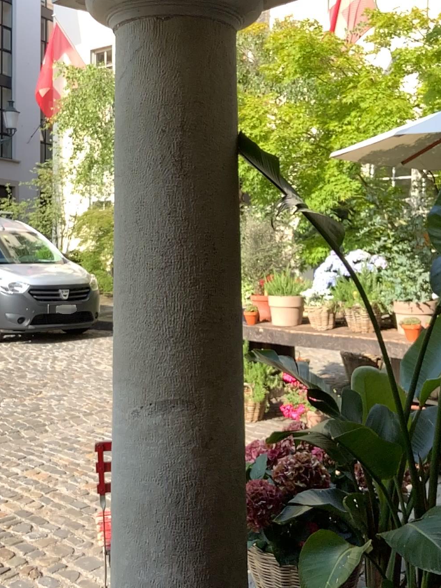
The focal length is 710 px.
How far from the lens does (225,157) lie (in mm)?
1918

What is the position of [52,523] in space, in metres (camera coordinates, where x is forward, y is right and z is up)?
(3.61, -0.85, -1.17)

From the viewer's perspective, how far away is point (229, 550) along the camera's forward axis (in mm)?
1973

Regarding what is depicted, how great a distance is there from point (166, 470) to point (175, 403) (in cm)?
18

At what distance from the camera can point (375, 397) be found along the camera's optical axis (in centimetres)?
215

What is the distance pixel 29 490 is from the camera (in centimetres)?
405

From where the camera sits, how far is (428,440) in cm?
207

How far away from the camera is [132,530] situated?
6.36ft

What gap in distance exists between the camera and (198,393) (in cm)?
189

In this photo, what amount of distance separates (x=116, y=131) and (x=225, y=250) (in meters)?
0.44

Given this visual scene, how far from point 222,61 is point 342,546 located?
1.28m

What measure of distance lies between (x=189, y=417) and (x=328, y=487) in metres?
0.74

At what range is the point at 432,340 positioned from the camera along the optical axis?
223 cm

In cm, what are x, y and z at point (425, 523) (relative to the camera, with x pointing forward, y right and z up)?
(180, 51, -57)

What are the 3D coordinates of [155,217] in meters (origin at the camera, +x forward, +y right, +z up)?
(1.85, -0.17, 0.20)

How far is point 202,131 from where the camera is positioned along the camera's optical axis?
6.12 feet
